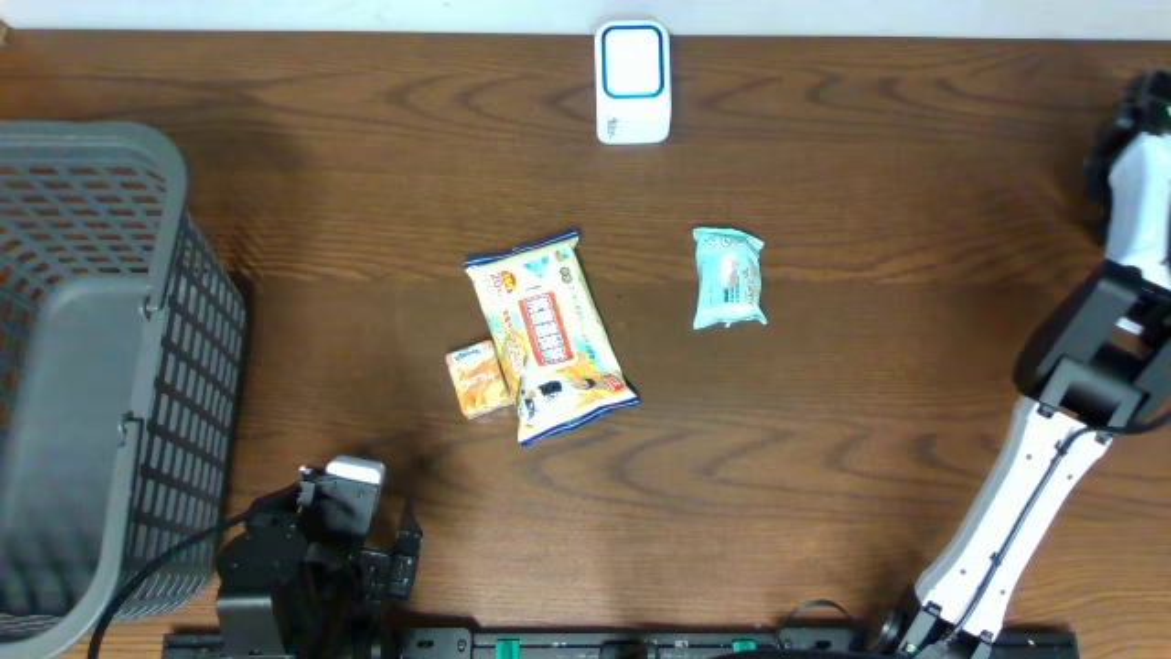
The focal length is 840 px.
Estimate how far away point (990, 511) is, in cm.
67.8
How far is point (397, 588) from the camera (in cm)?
70.0
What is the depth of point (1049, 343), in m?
0.664
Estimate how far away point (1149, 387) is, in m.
0.632
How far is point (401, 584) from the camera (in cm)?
69.7
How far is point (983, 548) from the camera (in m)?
0.679
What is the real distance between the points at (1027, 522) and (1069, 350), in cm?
14.2
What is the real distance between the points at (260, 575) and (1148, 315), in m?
0.671
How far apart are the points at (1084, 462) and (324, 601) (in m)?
0.593
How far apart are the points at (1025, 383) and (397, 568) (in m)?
0.532
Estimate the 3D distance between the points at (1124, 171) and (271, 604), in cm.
77.1
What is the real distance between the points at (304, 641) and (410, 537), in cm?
12.5
